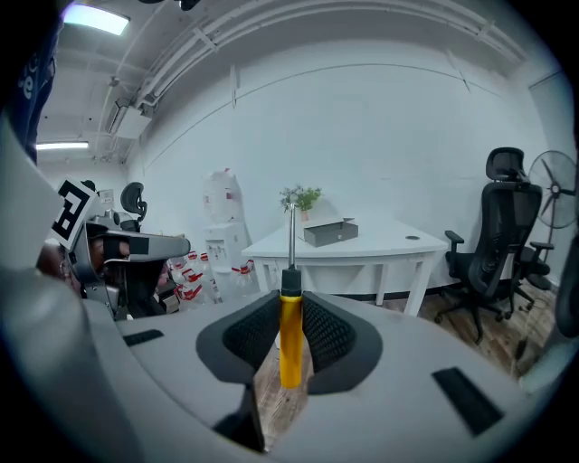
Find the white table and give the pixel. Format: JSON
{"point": [389, 246]}
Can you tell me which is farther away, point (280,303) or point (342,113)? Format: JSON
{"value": "point (342,113)"}
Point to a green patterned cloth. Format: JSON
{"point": null}
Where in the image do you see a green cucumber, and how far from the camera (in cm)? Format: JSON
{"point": null, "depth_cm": null}
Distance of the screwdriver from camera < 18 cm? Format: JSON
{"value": true}
